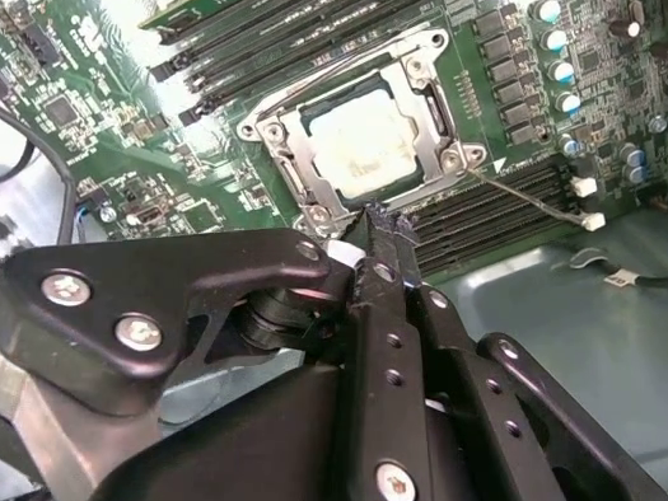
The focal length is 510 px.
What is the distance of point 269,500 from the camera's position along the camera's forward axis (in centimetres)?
5.9

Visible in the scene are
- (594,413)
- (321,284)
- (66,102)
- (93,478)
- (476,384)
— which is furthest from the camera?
(66,102)

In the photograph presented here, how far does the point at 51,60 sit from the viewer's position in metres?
0.225

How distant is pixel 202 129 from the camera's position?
239 millimetres

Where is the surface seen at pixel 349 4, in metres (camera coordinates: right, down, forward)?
(0.006, -0.101, 0.209)

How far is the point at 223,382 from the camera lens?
0.973 feet

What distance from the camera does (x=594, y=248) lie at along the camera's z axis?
24.6cm

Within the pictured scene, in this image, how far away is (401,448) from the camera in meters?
0.067

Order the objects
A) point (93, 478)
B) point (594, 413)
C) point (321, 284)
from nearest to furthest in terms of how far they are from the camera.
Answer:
point (93, 478)
point (321, 284)
point (594, 413)

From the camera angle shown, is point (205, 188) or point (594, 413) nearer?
point (594, 413)

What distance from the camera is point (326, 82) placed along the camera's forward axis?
22.4cm

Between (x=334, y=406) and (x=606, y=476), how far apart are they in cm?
5.3

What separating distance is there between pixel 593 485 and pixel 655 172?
20.6 centimetres

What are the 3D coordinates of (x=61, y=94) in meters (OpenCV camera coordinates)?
(-0.124, -0.071, 0.232)

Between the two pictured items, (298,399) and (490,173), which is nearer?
(298,399)

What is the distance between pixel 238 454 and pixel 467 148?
8.08 inches

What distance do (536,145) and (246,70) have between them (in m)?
0.138

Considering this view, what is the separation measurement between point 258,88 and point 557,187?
5.90 inches

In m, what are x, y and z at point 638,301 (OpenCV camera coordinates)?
(0.131, 0.022, 0.213)

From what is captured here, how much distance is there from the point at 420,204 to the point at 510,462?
191 mm

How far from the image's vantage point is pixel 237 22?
21.2cm

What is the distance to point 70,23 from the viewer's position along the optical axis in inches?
8.56

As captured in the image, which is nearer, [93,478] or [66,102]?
[93,478]
